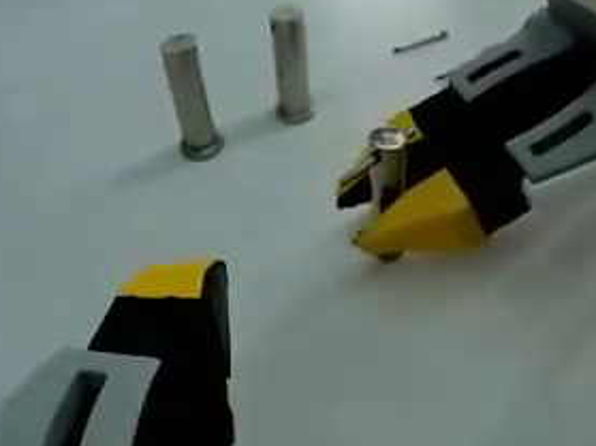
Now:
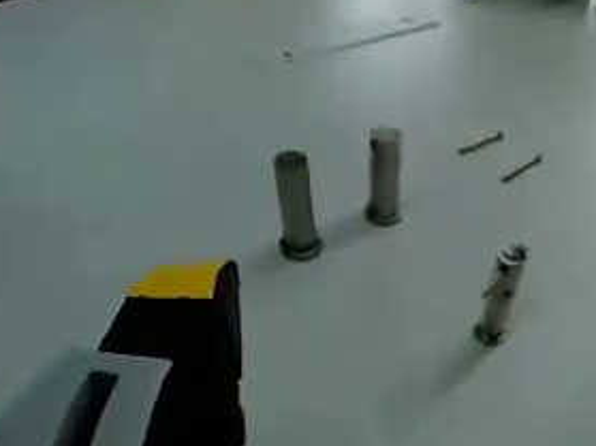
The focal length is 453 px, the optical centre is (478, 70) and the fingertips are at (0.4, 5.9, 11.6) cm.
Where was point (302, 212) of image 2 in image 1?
[197, 109]
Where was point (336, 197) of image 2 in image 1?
[250, 96]
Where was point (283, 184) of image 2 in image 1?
[174, 79]
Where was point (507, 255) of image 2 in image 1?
[383, 139]
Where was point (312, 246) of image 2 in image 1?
[211, 144]
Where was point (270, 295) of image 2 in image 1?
[159, 195]
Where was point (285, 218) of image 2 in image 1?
[180, 116]
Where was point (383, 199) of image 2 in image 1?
[291, 96]
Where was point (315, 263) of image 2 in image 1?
[212, 162]
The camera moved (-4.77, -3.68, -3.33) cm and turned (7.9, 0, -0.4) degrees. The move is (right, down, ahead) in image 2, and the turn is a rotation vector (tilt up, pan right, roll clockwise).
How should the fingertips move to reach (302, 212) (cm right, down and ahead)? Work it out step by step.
In image 1: (197, 109)
Lens distortion: too large to triangulate
Estimated depth: about 22.4 cm
Right of the camera: about -9.6 cm
Down from the camera: about 7.7 cm
From the fingertips = (right, down, depth) - fingertips = (-9.6, 7.7, 22.4) - (0.4, 5.9, 11.6) = (-10.0, 1.8, 10.8) cm
If I closed now, would that point be between the fingertips? no
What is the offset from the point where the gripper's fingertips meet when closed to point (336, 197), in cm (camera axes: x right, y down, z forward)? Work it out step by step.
In image 1: (250, 96)
Lens distortion: too large to triangulate
Estimated depth: about 29.0 cm
Right of the camera: about -9.7 cm
Down from the camera: about 8.7 cm
From the fingertips = (right, down, depth) - fingertips = (-9.7, 8.7, 29.0) - (0.4, 5.9, 11.6) = (-10.1, 2.8, 17.4) cm
If I closed now, would that point be between the fingertips? no
